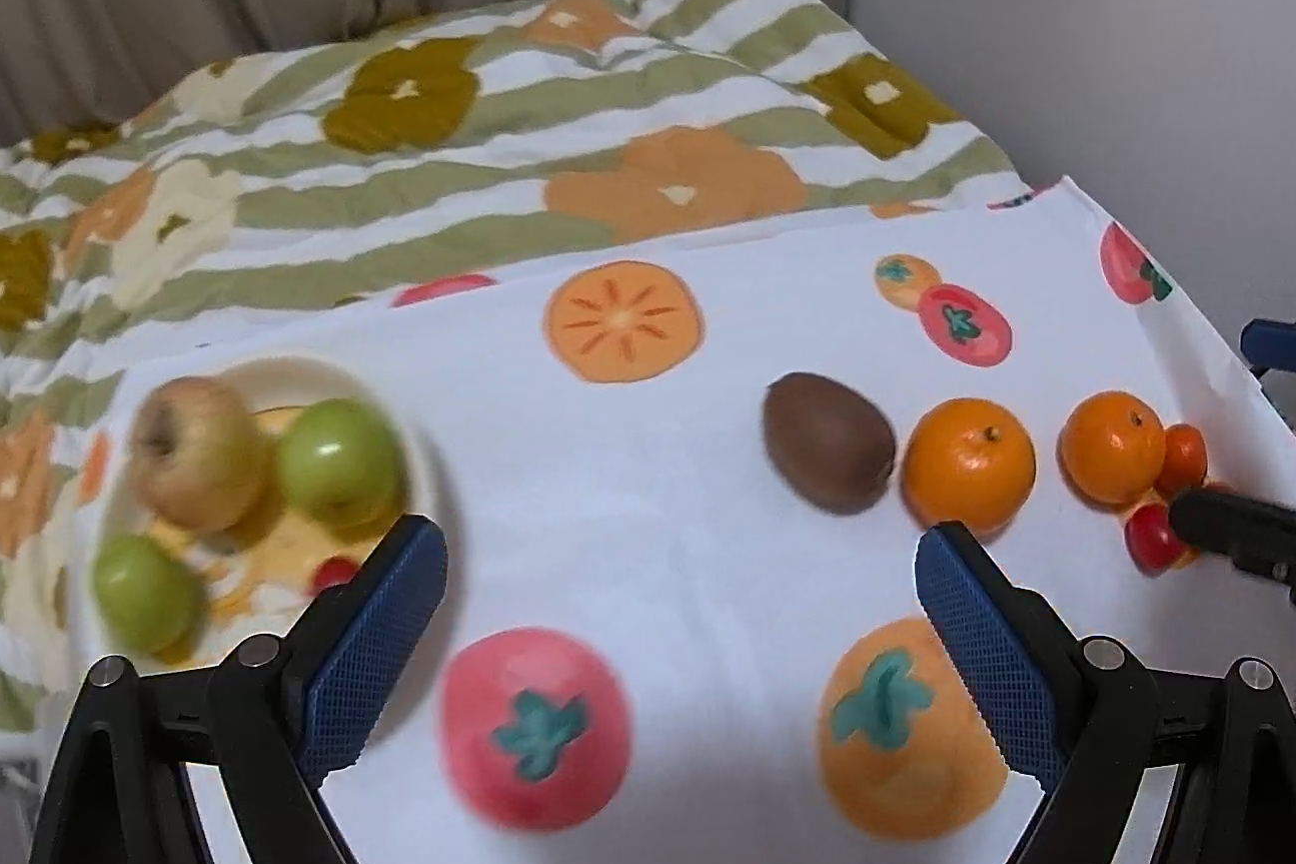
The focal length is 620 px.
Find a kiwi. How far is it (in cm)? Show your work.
Pixel: (829, 443)
Edge pixels: (771, 385), (882, 495)
Size in the image = √((882 − 771)² + (495 − 385)²) = 156 px
Actual size ≈ 6.7 cm
Distance = focal length × actual size ÷ size in the image = 620 × 6.7 ÷ 156 = 26.6 cm
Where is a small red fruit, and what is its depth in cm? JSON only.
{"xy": [1151, 543], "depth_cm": 22.3}
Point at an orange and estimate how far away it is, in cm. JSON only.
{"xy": [968, 470], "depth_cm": 22.3}
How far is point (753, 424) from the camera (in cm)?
28.4
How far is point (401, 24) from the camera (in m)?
0.97
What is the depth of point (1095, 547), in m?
0.24
